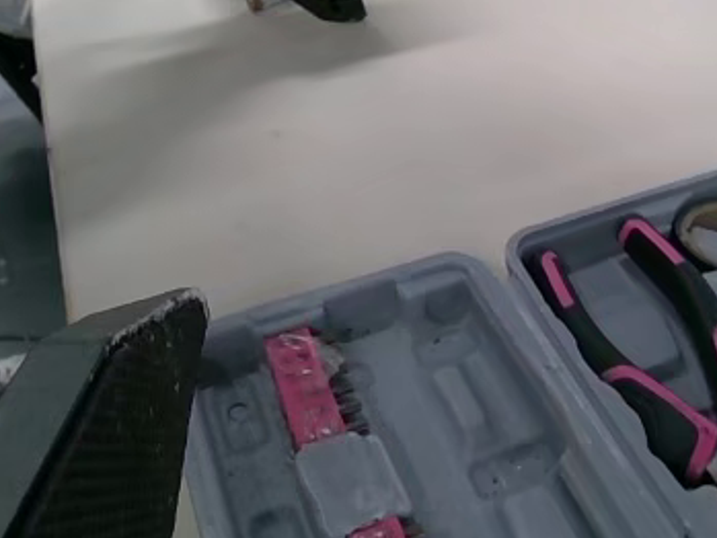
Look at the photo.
Q1. Tell me whether the spot at pixel 29,364 is closer to the camera than the spot at pixel 395,214. Return a boolean.
A1. True

Q2. Which is more close to camera, the spot at pixel 329,413 or the spot at pixel 681,255?
A2. The spot at pixel 329,413

Q3. The spot at pixel 48,393 or the spot at pixel 352,68: which one is farther away from the camera?
A3. The spot at pixel 352,68

Q4. Measure the spot at pixel 681,255 to the spot at pixel 27,362, straight line.
A4. Around 285 mm

Q5. The spot at pixel 29,364 and the spot at pixel 48,393: distance?
A5. Around 5 mm

Q6. How far into the scene is the spot at pixel 27,362, counting from the camera?
A6. Around 75 mm

